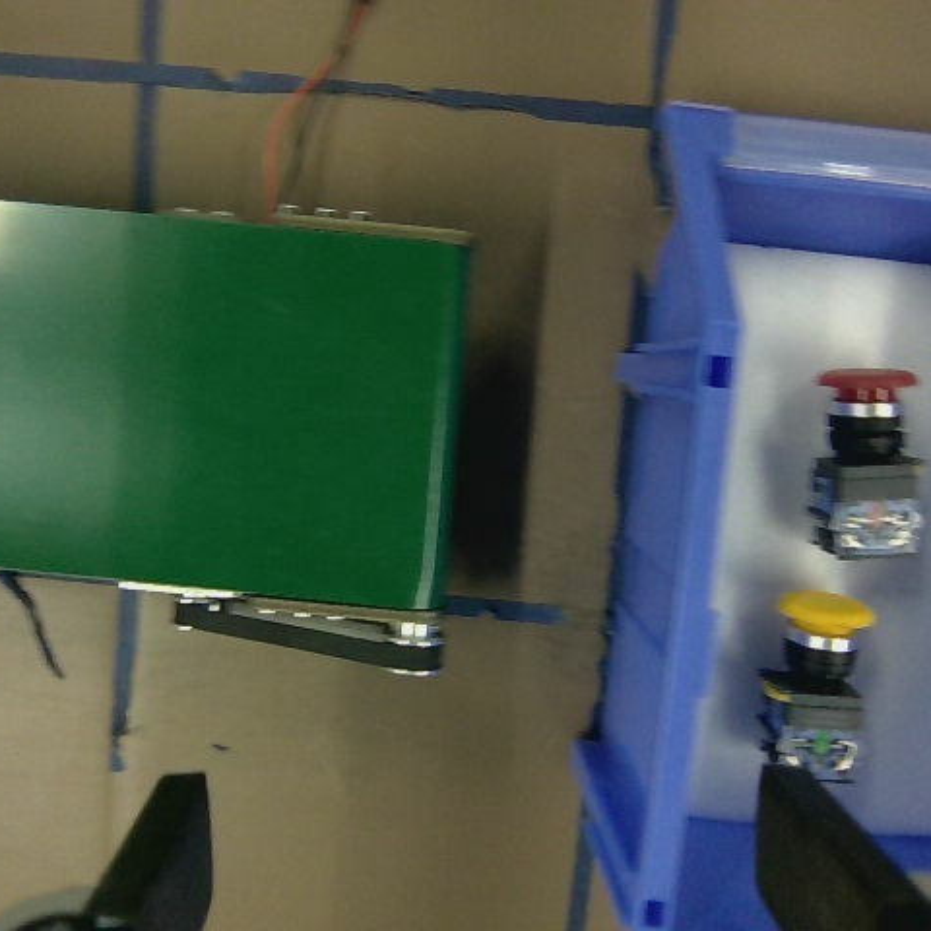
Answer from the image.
fingers -> the red cap at x=858, y=386: lateral, vertical, depth? (Unit: centimeters) Number only. Count left and up and forward as positive. -> -17.2, 6.6, 22.1
